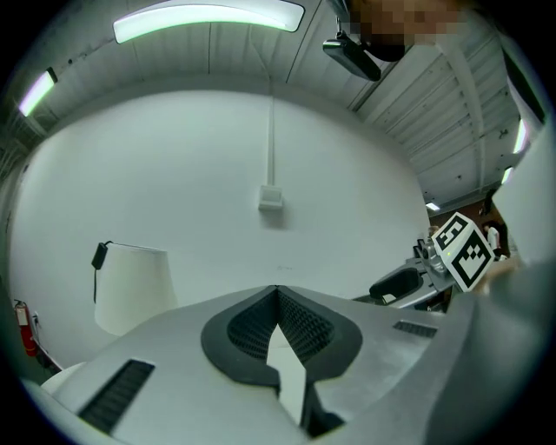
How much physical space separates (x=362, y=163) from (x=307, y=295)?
1.062m

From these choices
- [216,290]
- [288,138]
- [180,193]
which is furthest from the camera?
[288,138]

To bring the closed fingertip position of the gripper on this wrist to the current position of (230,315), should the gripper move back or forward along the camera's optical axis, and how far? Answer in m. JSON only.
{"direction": "back", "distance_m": 0.052}

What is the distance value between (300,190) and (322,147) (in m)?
0.387

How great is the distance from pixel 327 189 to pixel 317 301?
25.73 inches

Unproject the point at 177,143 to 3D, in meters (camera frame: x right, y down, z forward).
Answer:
(-0.474, -0.370, 0.478)

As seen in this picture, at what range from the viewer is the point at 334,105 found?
99.3 centimetres

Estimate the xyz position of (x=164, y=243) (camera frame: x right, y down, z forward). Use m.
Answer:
(-0.403, 0.078, 0.380)

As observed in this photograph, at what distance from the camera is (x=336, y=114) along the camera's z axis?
94.0 centimetres

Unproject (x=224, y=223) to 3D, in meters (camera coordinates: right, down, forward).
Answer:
(-0.195, 0.007, 0.461)

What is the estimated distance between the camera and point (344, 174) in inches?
28.21

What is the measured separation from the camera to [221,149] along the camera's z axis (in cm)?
53.1

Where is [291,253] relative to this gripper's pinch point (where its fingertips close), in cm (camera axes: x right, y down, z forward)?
(4.5, 7.0, 39.5)

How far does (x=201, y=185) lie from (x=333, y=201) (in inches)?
23.94

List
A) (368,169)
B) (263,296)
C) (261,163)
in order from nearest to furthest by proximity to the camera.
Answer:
(263,296) → (261,163) → (368,169)

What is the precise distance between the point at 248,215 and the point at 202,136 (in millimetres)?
469

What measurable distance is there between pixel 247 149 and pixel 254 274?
0.544m

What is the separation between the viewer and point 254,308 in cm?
7.5

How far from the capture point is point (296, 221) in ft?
1.788

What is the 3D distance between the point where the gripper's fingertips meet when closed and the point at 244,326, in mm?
55

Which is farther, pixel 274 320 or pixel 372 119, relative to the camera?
pixel 372 119

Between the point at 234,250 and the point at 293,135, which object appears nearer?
the point at 234,250

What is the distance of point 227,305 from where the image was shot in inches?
2.73

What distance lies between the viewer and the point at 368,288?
574 millimetres

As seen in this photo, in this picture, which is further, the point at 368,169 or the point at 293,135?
the point at 368,169

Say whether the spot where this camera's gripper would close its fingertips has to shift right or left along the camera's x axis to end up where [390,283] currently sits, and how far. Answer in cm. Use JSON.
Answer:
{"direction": "right", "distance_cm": 19.9}

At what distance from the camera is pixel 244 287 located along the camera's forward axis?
425mm
